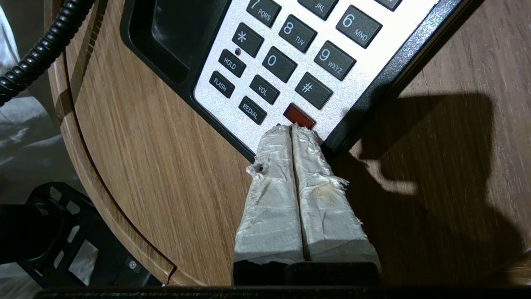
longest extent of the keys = 1.4 centimetres
